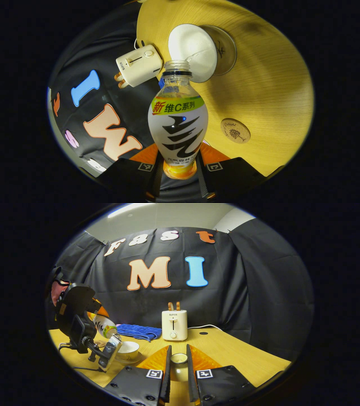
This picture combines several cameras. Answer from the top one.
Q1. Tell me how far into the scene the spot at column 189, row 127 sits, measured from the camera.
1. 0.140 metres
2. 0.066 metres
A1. 2

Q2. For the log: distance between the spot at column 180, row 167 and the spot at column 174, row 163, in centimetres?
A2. 1.6 centimetres.

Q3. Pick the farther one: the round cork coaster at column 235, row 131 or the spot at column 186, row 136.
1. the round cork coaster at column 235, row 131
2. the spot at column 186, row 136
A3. 1

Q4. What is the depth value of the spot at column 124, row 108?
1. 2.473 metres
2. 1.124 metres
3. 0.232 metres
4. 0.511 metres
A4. 4

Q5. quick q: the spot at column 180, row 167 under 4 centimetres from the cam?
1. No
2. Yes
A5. 1

